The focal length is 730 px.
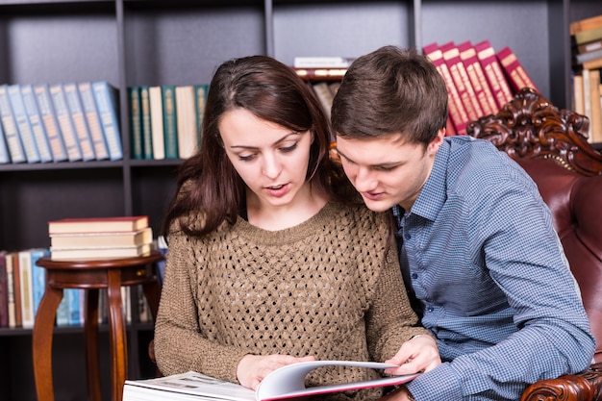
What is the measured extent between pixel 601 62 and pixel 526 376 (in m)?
1.77

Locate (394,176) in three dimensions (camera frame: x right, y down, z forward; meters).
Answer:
(0.16, -0.04, 1.25)

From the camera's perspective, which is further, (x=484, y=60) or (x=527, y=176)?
(x=484, y=60)

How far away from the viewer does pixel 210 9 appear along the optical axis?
288 centimetres

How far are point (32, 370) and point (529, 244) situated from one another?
240 centimetres

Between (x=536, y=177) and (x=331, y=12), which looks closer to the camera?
(x=536, y=177)

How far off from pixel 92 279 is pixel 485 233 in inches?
47.5

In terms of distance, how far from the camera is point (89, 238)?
2053 millimetres

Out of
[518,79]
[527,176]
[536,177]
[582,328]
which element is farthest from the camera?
[518,79]

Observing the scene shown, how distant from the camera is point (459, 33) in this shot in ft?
9.39

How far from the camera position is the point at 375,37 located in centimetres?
285

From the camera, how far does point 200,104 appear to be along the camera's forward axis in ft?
8.59

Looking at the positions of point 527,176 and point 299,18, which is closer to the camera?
point 527,176

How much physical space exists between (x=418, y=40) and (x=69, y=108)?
48.9 inches

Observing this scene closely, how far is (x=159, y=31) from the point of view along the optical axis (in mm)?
2877

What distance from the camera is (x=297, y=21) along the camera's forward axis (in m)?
2.86

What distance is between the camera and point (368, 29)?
285 cm

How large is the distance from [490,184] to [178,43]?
6.39 ft

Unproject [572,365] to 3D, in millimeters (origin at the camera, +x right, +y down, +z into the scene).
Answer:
(421, 257, 1134)

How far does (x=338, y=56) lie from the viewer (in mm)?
2867

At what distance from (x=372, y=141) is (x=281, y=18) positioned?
5.81ft

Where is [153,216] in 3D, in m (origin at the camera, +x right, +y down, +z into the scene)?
(-0.58, 0.06, 2.88)

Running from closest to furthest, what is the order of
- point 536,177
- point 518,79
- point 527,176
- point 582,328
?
1. point 582,328
2. point 527,176
3. point 536,177
4. point 518,79
